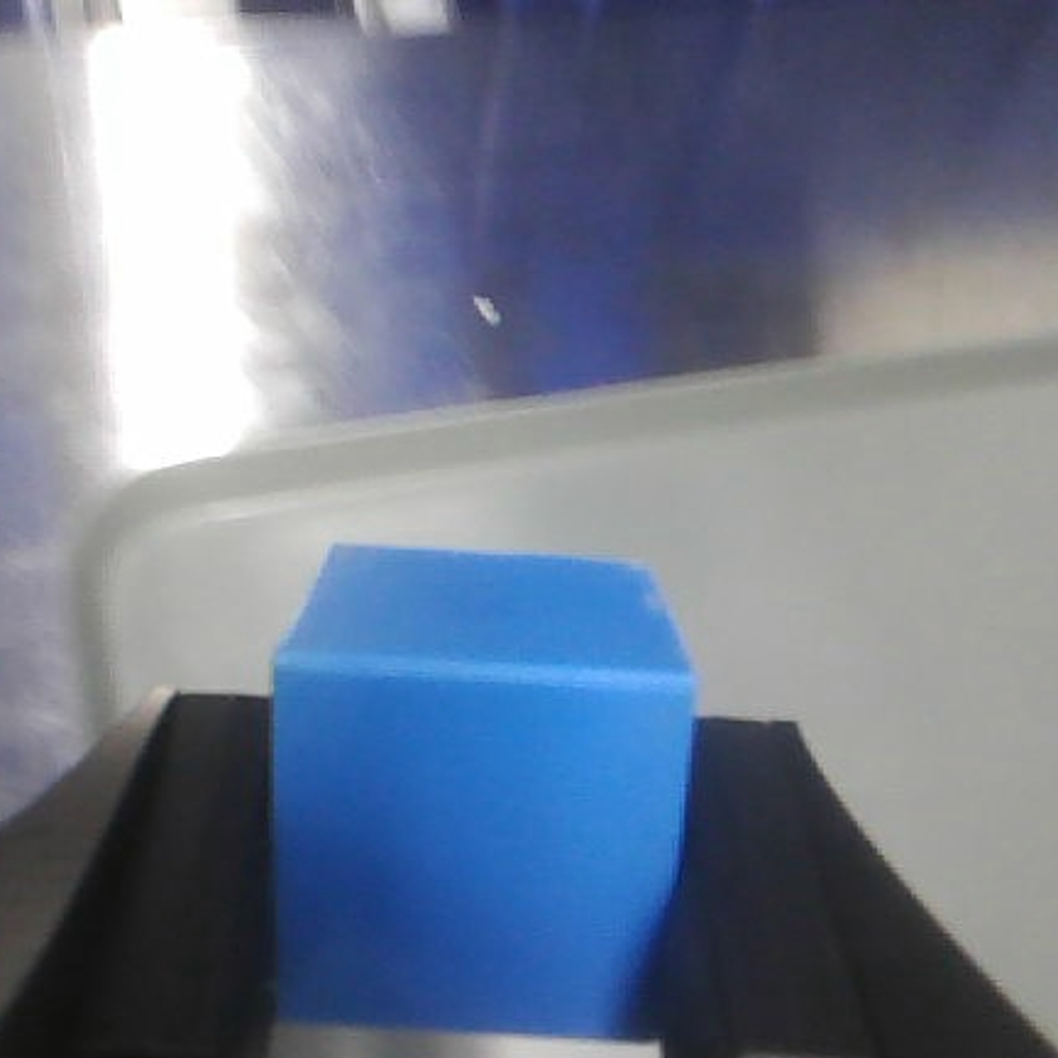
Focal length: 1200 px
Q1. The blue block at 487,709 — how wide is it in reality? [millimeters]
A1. Around 32 mm.

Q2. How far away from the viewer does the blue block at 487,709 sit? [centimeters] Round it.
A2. Around 9 cm.

